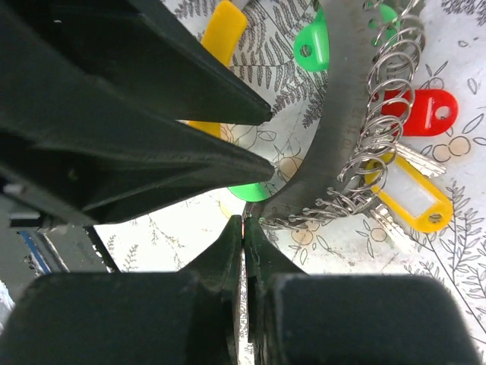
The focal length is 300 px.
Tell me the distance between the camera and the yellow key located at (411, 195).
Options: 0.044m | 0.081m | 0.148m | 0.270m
0.148m
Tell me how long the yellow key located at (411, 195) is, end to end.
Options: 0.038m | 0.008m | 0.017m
0.038m
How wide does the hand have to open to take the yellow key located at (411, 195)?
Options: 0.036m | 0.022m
0.022m
